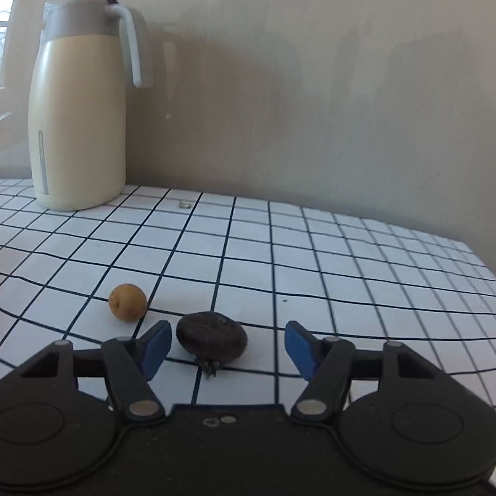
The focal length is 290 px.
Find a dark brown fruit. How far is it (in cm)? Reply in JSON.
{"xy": [212, 340], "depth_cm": 15.8}
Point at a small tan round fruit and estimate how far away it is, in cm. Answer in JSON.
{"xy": [128, 301], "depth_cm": 17.7}
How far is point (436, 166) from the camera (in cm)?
35.9
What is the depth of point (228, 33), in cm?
30.0
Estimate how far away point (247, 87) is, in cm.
34.1
